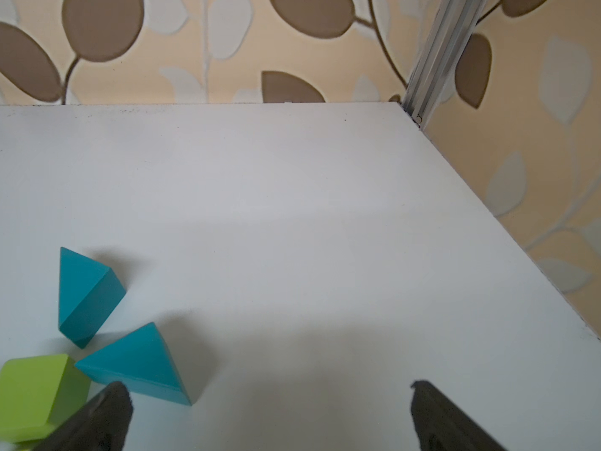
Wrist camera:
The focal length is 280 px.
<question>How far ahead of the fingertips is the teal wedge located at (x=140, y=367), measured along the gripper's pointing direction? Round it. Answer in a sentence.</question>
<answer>The teal wedge located at (x=140, y=367) is 4 cm ahead.</answer>
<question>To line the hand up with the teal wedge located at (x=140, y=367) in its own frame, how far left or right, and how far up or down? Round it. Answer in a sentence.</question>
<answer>To line the gripper up with the teal wedge located at (x=140, y=367) in its own frame, it should move 7 cm to the left and 4 cm down.</answer>
